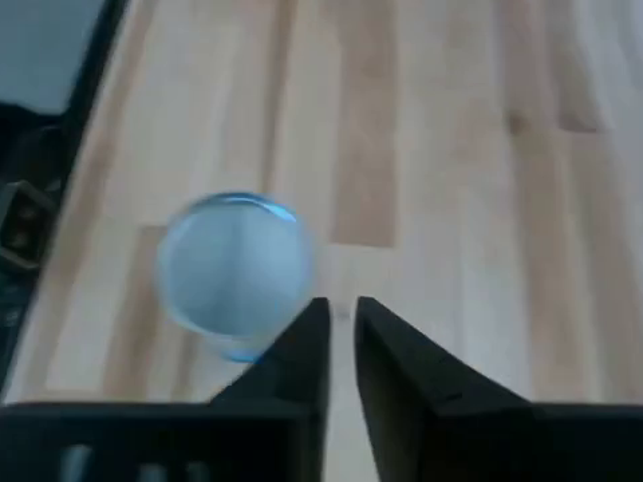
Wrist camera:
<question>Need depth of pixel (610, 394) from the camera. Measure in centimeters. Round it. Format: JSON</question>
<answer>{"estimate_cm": 28}</answer>
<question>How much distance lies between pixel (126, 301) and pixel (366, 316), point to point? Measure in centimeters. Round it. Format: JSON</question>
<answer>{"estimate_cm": 22}</answer>
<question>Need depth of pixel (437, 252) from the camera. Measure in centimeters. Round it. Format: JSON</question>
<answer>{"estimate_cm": 31}</answer>
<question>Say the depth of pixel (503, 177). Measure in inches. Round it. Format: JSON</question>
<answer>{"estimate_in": 13}</answer>
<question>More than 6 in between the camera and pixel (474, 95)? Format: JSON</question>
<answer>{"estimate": true}</answer>
